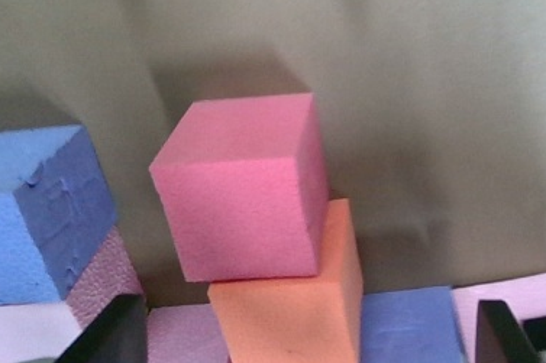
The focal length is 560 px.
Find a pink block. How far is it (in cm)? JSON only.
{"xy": [238, 171], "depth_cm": 22.0}
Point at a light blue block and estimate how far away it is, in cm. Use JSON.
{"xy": [3, 224], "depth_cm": 23.4}
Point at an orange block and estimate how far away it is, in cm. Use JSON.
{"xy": [290, 327], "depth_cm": 25.4}
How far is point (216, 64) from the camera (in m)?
0.263
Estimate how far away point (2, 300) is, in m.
0.255
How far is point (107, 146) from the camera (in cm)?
28.6
